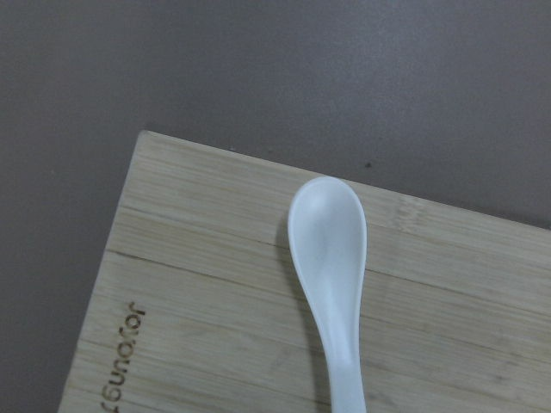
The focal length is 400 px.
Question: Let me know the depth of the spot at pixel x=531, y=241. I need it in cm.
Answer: 20.1

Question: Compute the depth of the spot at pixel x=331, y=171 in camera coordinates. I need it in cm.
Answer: 21.8

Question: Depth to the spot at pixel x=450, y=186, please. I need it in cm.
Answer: 21.8

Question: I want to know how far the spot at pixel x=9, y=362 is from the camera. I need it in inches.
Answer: 8.1

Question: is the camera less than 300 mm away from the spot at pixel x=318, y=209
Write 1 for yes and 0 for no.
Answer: 1

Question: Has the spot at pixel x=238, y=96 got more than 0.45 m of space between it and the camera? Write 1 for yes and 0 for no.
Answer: 0

